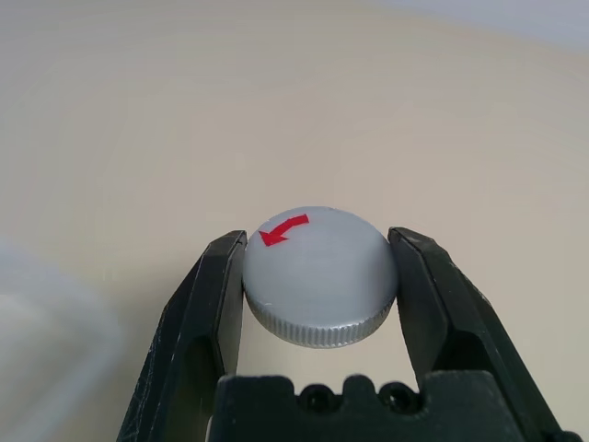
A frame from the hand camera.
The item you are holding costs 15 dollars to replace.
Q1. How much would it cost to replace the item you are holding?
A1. 15 dollars

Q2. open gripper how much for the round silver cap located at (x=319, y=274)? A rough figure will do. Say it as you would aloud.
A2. Two inches

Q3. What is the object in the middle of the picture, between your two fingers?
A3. A round silver cap

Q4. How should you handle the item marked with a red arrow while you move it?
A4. Keep a steady grip on its sides

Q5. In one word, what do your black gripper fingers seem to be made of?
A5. Plastic

